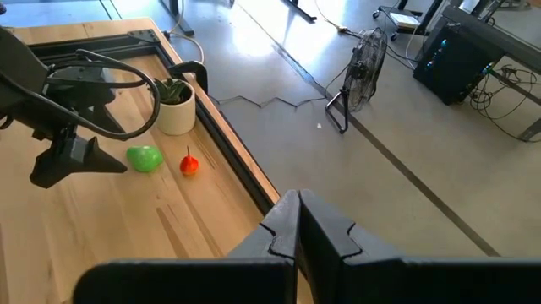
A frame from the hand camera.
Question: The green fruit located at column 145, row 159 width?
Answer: about 5.5 cm

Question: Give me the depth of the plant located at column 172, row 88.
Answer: about 47.7 cm

